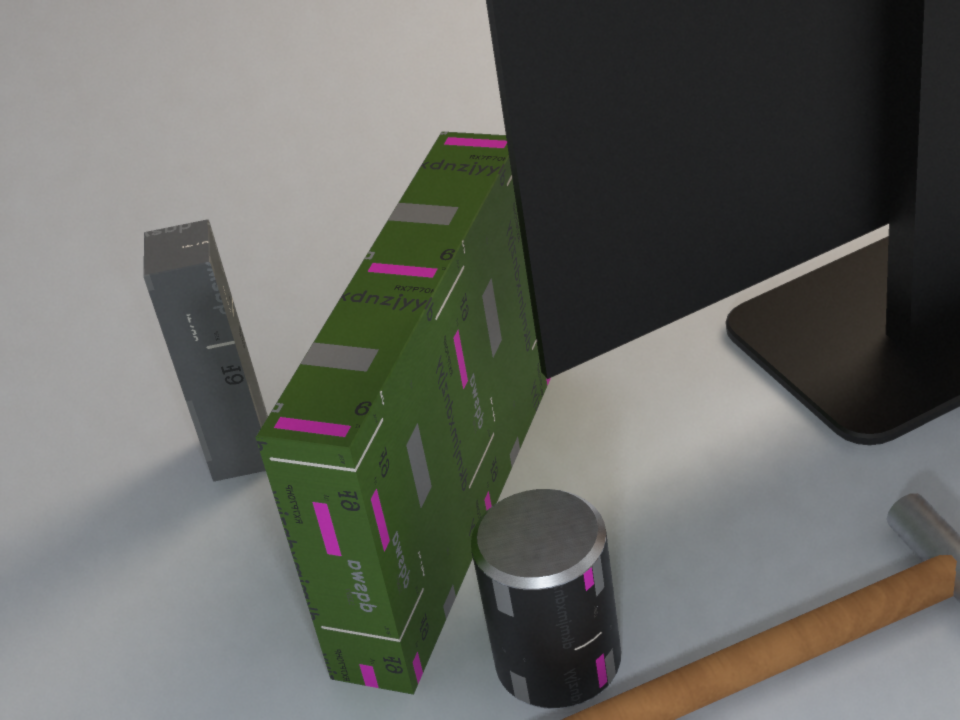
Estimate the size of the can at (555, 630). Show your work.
Real size ≈ 12.6 cm
Edge pixels: (528, 490), (571, 706)
Apparent size = sqrt((571 - 528)^2 + (706 - 490)^2) = 220 px
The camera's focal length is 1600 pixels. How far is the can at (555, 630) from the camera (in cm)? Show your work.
Distance from the camera = focal length * real size / apparent size = 1600 * 12.6 / 220 = 91.6 cm
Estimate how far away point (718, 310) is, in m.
1.163
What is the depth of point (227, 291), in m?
1.042
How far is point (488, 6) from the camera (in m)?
0.819
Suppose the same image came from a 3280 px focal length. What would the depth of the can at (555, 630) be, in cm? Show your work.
Distance from the camera = focal length * real size / apparent size = 3280 * 12.6 / 220 = 187.9 cm
